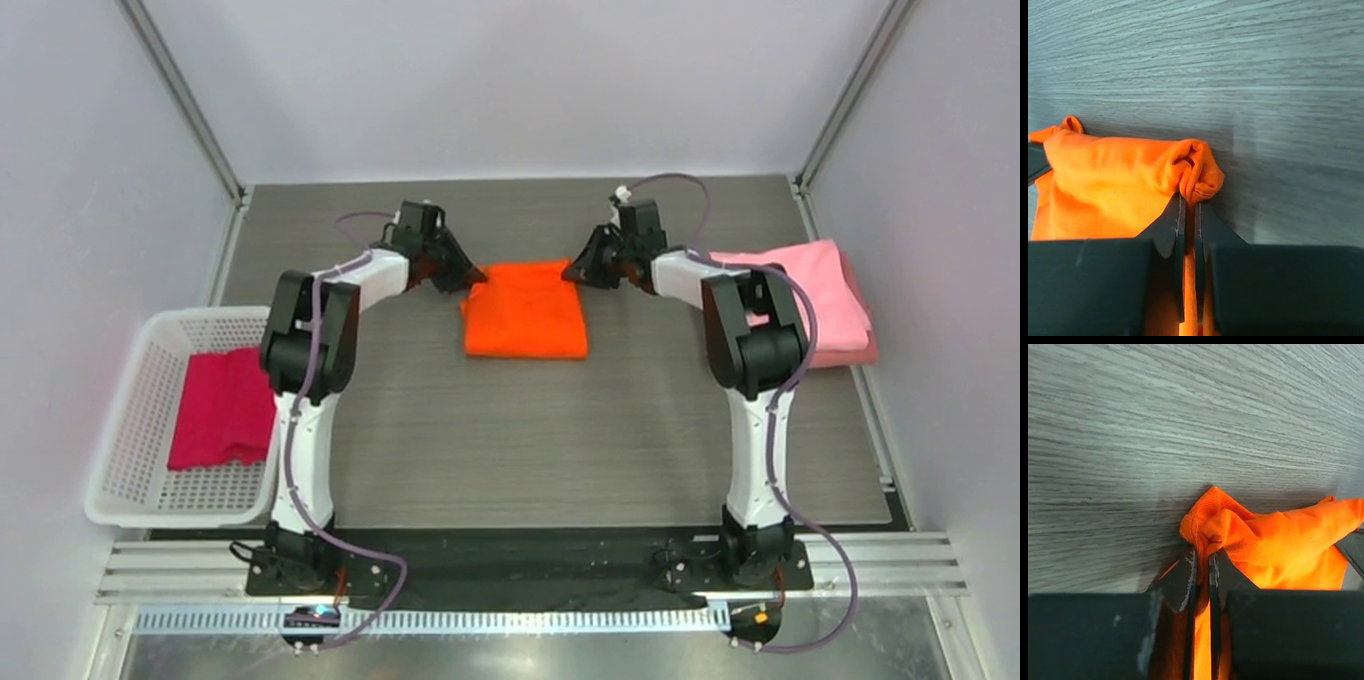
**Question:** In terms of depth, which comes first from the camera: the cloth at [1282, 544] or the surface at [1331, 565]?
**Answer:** The cloth at [1282, 544] is closer to the camera.

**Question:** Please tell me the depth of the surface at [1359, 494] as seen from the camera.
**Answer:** About 28.7 cm.

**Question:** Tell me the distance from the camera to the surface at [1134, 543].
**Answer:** Roughly 13.1 cm from the viewpoint.

